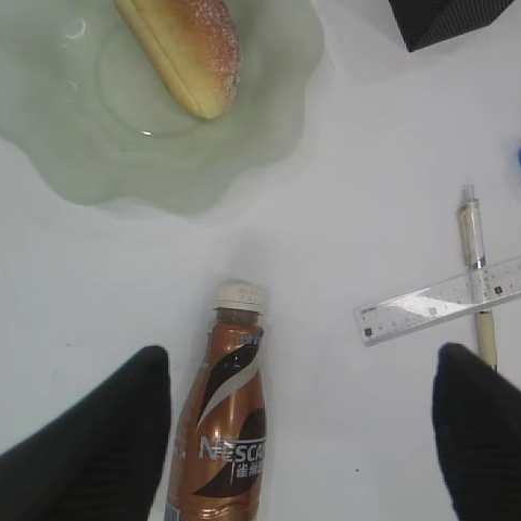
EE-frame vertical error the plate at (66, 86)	Up: 0.04 metres.
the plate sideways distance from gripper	Left: 0.16 metres.
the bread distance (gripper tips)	0.27 metres.
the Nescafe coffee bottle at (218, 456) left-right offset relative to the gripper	Left: 0.05 metres.
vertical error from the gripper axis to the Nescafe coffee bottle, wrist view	Down: 0.16 metres.
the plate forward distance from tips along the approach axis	0.28 metres.
